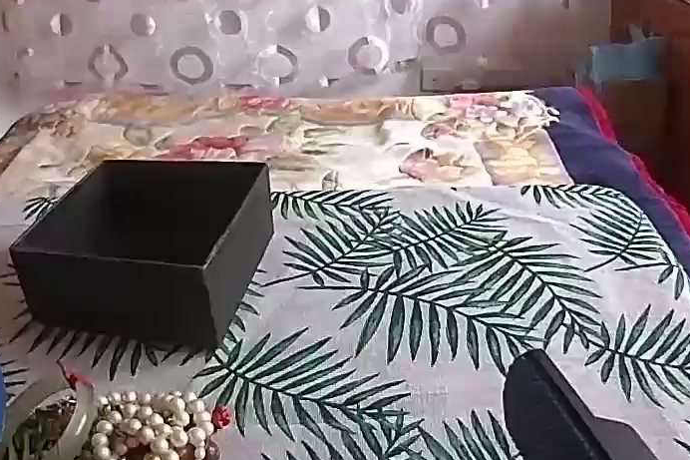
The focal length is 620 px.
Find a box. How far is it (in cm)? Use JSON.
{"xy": [127, 276], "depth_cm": 32.7}
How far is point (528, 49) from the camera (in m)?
2.067
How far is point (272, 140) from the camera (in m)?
1.392
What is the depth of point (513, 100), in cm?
145.0
